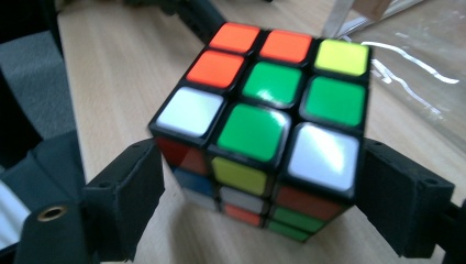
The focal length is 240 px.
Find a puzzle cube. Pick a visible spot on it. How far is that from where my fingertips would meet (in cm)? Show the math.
Where the fingertips would meet: at (251, 146), depth: about 11.2 cm
Puzzle cube: at (256, 125), depth: about 6.3 cm
Forward = object depth - fingertip depth = 6.3 - 11.2 = -4.9 cm
Right of the fingertips: about -0.3 cm
Down from the fingertips: about -0.8 cm
Total distance = sqrt(forward^2 + right^2 + down^2) = sqrt((-4.9)^2 + (-0.3)^2 + (-0.8)^2) = 5.0 cm
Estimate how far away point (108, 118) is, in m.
0.141
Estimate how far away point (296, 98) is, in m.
0.067
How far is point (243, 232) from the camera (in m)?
0.102
